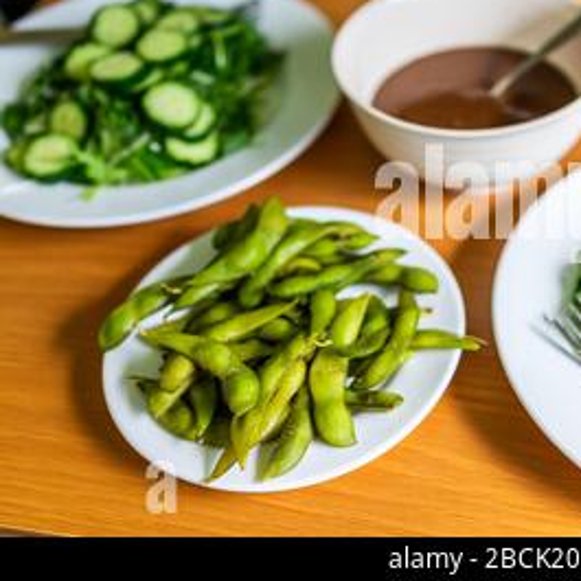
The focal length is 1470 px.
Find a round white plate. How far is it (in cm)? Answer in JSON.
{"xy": [319, 457], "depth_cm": 62.4}
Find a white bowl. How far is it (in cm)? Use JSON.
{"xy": [468, 27], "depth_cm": 80.9}
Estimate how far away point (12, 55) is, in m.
0.85
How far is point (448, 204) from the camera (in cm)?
75.8
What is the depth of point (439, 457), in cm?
64.9
